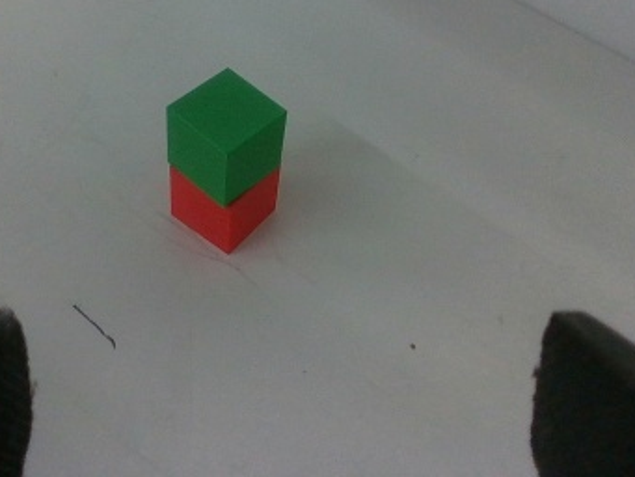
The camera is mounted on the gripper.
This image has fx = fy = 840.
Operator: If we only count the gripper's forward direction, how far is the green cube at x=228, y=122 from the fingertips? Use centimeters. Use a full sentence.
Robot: The along-axis distance from the fingertips to the green cube at x=228, y=122 works out to 35.5 centimeters.
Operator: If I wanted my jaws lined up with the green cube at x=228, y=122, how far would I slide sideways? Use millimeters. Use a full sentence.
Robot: The side offset from the fingertips to the green cube at x=228, y=122 works out to 16 millimeters to the left.
